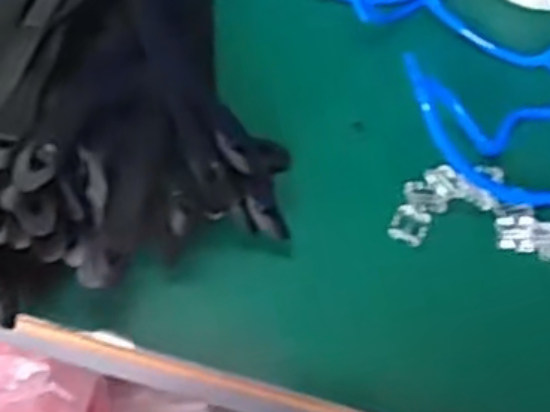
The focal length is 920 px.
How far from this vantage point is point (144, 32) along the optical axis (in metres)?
0.46

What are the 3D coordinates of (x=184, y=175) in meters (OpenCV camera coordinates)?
(-0.042, -0.014, 0.426)

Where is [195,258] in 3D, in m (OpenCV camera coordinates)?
(-0.038, 0.025, 0.440)

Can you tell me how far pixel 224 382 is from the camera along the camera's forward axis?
1.369 feet

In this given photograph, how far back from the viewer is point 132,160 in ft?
1.38

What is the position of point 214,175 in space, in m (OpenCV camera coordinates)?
(-0.029, -0.015, 0.430)

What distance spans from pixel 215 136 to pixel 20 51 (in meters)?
0.10

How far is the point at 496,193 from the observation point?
48.2cm

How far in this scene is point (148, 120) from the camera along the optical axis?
43.5 centimetres

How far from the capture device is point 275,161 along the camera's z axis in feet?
1.58

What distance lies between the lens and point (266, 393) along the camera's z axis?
1.378 ft

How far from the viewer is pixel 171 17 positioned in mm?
493

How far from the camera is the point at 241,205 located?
442 millimetres
